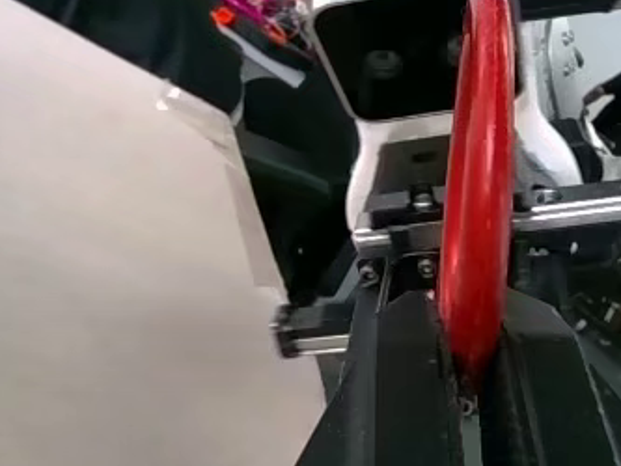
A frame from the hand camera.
Determine whether point 232,241 is positioned at a distance of less than 20 cm from the camera.
(a) Yes
(b) No
b
Point 590,444 closer than point 554,155?
(a) Yes
(b) No
a
Find the depth of point 338,36.
(a) 15 cm
(b) 36 cm
(c) 10 cm
(d) 23 cm
a
Is distance camera to point 411,260 smaller than 13 cm?
(a) No
(b) Yes
a
Range to point 372,358?
(a) 4 cm
(b) 13 cm
(c) 7 cm
(d) 2 cm
c
Please tell me the depth of point 420,164 as seen from the camera.
(a) 12 cm
(b) 9 cm
(c) 6 cm
(d) 17 cm
d
Estimate how far point 232,241 lies from point 554,155 in the physical scene.
(a) 28 cm
(b) 8 cm
(c) 15 cm
a
